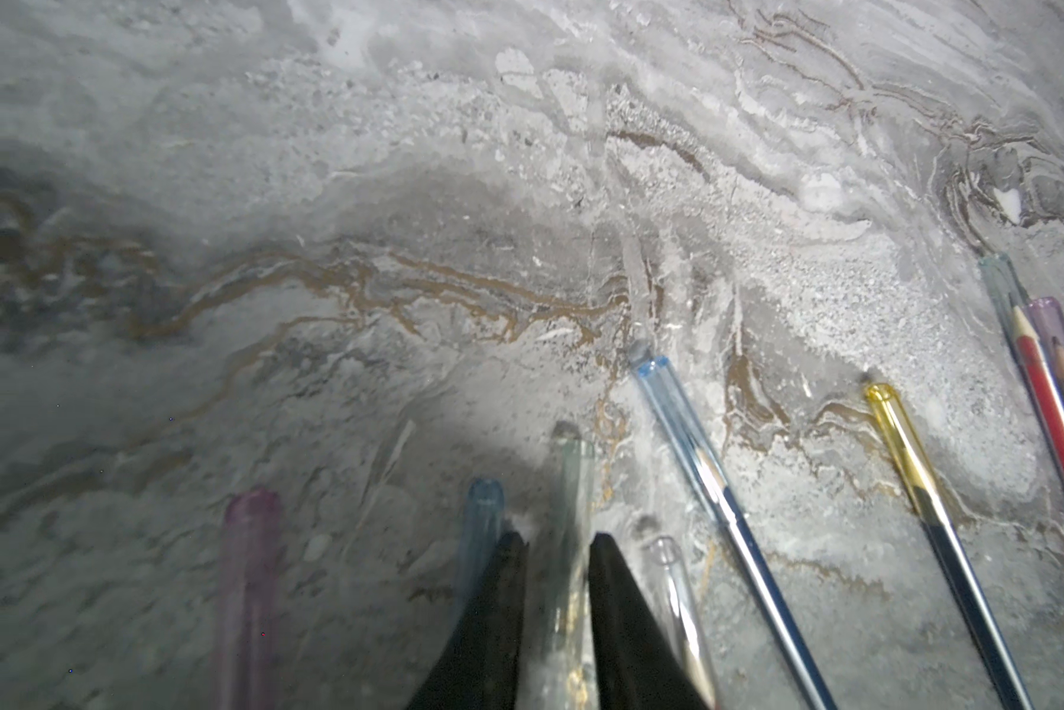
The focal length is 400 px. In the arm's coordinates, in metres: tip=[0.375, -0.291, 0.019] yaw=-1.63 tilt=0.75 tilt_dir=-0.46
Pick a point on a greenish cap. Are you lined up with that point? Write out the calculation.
Greenish cap: at (1001, 282)
Going straight down, the gripper lands at: (553, 556)
Gap right in the image ≈ 0.207 m
Gap up in the image ≈ 0.086 m
Image right, in the arm's axes = (cos(yaw), sin(yaw)) = (cos(-1.63), sin(-1.63)) = (-0.059, -0.998)
Image up, in the arm's axes = (-sin(yaw), cos(yaw)) = (0.998, -0.059)
Move = gap right × image right + gap up × image up = 0.207 × (-0.059, -0.998) + 0.086 × (0.998, -0.059) = (0.074, -0.212) m
New position = tip + move = (0.375, -0.291) + (0.074, -0.212) = (0.449, -0.503) m
Length of the move = √(0.074² + (-0.212)²) = 0.225 m
Lined up (within 0.02 m)? 0.225 ≥ 0.02, so no
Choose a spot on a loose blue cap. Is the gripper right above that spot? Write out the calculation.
Loose blue cap: at (484, 522)
Going straight down, the gripper lands at: (553, 556)
Gap right in the image ≈ -0.018 m
Gap up in the image ≈ 0.009 m
Image right, in the arm's axes = (cos(yaw), sin(yaw)) = (cos(-1.63), sin(-1.63)) = (-0.059, -0.998)
Image up, in the arm's axes = (-sin(yaw), cos(yaw)) = (0.998, -0.059)
Move = gap right × image right + gap up × image up = -0.018 × (-0.059, -0.998) + 0.009 × (0.998, -0.059) = (0.010, 0.017) m
New position = tip + move = (0.375, -0.291) + (0.010, 0.017) = (0.385, -0.274) m
Length of the move = √(0.010² + 0.017²) = 0.01972 m
Lined up (within 0.02 m)? 0.01972 < 0.02, so yes
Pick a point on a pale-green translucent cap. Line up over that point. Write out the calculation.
Pale-green translucent cap: at (575, 485)
Going straight down, the gripper lands at: (553, 556)
Gap right in the image ≈ 0.006 m
Gap up in the image ≈ 0.015 m
Image right, in the arm's axes = (cos(yaw), sin(yaw)) = (cos(-1.63), sin(-1.63)) = (-0.059, -0.998)
Image up, in the arm's axes = (-sin(yaw), cos(yaw)) = (0.998, -0.059)
Move = gap right × image right + gap up × image up = 0.006 × (-0.059, -0.998) + 0.015 × (0.998, -0.059) = (0.015, -0.007) m
New position = tip + move = (0.375, -0.291) + (0.015, -0.007) = (0.390, -0.298) m
Length of the move = √(0.015² + (-0.007)²) = 0.017 m
Lined up before the move (within 0.02 m)? 0.017 < 0.02, so yes
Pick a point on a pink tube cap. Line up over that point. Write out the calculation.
Pink tube cap: at (245, 572)
Going straight down, the gripper lands at: (553, 556)
Gap right in the image ≈ -0.065 m
Gap up in the image ≈ 0.003 m
Image right, in the arm's axes = (cos(yaw), sin(yaw)) = (cos(-1.63), sin(-1.63)) = (-0.059, -0.998)
Image up, in the arm's axes = (-sin(yaw), cos(yaw)) = (0.998, -0.059)
Move = gap right × image right + gap up × image up = -0.065 × (-0.059, -0.998) + 0.003 × (0.998, -0.059) = (0.007, 0.065) m
New position = tip + move = (0.375, -0.291) + (0.007, 0.065) = (0.382, -0.226) m
Length of the move = √(0.007² + 0.065²) = 0.065 m
Lined up before the move (within 0.02 m)? 0.065 ≥ 0.02, so no
